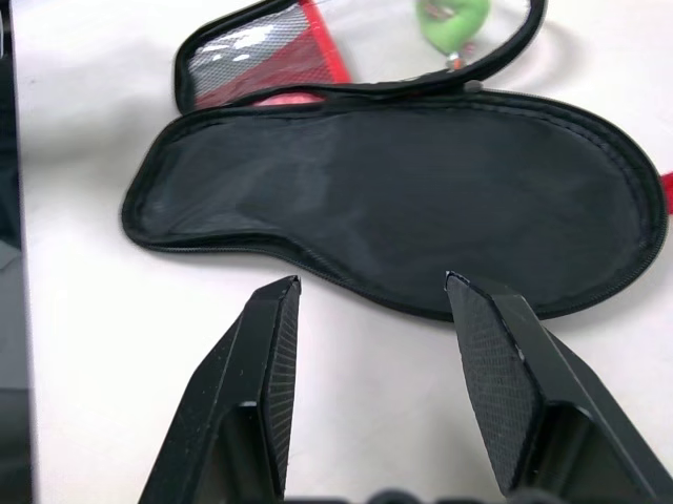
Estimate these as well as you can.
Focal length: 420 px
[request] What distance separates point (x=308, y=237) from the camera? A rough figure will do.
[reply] 189 millimeters
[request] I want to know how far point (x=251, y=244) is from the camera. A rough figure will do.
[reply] 192 millimeters
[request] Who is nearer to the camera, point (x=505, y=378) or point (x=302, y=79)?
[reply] Point (x=505, y=378)
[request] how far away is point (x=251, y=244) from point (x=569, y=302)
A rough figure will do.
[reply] 132 millimeters
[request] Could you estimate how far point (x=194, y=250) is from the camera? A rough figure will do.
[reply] 202 millimeters
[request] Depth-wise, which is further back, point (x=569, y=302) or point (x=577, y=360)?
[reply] Point (x=569, y=302)
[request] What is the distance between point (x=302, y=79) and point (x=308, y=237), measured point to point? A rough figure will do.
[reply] 134 millimeters
